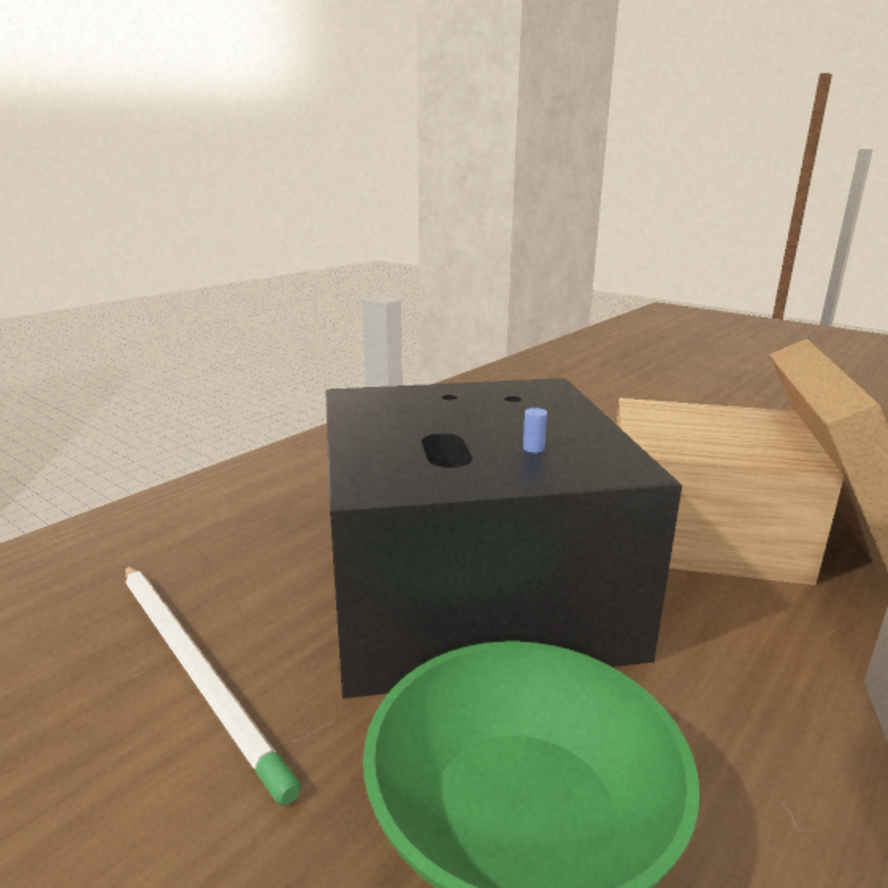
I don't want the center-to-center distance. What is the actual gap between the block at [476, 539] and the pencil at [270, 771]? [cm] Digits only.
3

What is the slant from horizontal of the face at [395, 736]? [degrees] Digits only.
60

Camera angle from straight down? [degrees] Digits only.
67

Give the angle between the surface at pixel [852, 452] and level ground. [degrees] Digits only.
90

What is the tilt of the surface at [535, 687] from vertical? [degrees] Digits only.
37

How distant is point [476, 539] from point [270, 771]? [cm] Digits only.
9

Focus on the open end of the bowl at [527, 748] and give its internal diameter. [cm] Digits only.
8

